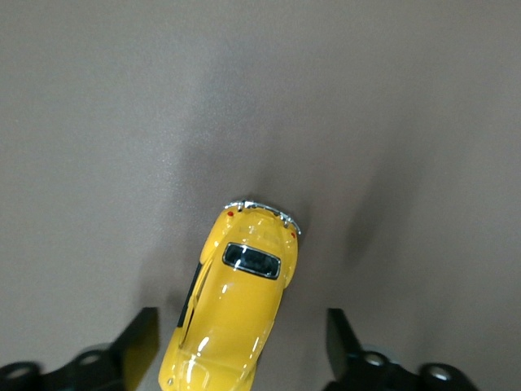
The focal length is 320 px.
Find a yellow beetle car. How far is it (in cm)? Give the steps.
Pixel: (247, 265)
Opposite edges: (190, 289), (273, 318)
Size in pixels = √((273 − 190)² + (318 − 289)²) = 88 px
True size ≈ 3.9 cm
Distance from the camera = focal length × true size ÷ size in pixels = 320 × 3.9 ÷ 88 = 14.2 cm
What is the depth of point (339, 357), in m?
0.125
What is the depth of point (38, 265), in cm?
15.7
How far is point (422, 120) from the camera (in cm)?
16.2
